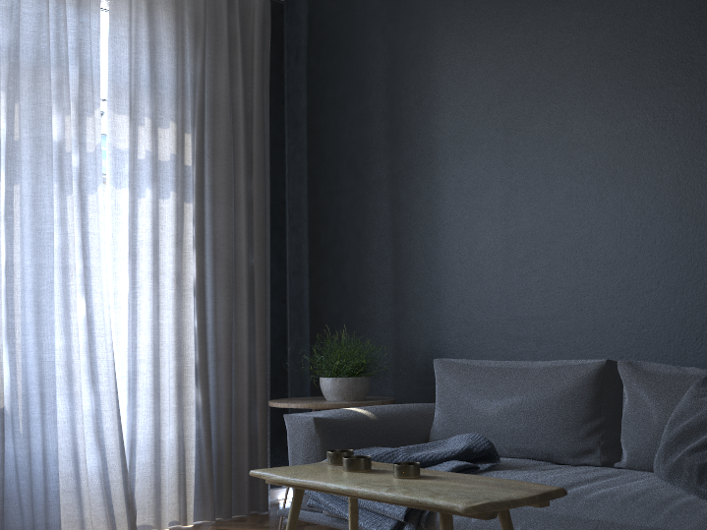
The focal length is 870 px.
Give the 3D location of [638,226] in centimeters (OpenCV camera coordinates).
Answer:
(110, -15, 335)

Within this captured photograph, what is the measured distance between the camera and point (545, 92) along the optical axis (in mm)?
3713

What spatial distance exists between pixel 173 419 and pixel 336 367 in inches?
38.3

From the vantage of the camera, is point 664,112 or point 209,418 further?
point 209,418

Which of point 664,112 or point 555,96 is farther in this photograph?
point 555,96

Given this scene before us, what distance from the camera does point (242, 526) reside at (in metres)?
4.17

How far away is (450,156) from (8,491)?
96.2 inches

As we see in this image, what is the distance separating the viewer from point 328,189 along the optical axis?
15.6ft

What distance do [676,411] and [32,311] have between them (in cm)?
267

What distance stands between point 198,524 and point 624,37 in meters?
2.95

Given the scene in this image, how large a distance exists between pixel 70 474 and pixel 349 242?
5.85 ft

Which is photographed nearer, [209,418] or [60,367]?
[60,367]

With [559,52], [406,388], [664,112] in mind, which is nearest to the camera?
[664,112]

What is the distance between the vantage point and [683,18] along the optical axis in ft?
10.7

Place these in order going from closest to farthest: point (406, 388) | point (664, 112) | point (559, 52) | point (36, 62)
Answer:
point (664, 112), point (559, 52), point (36, 62), point (406, 388)

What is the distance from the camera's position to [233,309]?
4.51 meters

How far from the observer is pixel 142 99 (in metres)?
4.23

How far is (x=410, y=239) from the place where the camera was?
4.27 m

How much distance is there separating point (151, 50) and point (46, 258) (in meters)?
1.18

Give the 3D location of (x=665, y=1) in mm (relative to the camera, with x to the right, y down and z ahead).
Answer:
(1185, -1001, 3317)

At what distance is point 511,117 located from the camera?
3.84 meters

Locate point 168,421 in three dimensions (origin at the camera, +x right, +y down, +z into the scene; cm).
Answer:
(-89, 75, 419)

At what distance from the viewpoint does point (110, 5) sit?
4.23 m
